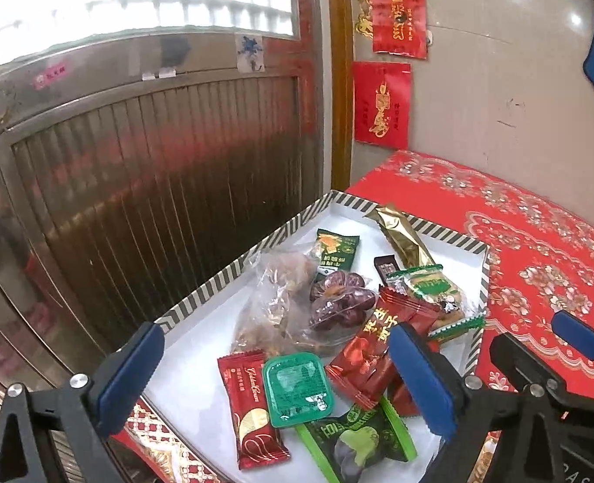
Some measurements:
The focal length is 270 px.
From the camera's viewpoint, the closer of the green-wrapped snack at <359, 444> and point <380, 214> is the green-wrapped snack at <359, 444>.
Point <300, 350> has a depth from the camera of 18.7 centimeters.
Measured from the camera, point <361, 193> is 44.4 centimeters away.
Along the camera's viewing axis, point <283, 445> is 13.8 centimeters out.
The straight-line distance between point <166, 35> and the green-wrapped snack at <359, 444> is 50.5 centimeters.
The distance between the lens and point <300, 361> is 17.8 centimeters.
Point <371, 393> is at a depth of 14.5 centimeters.
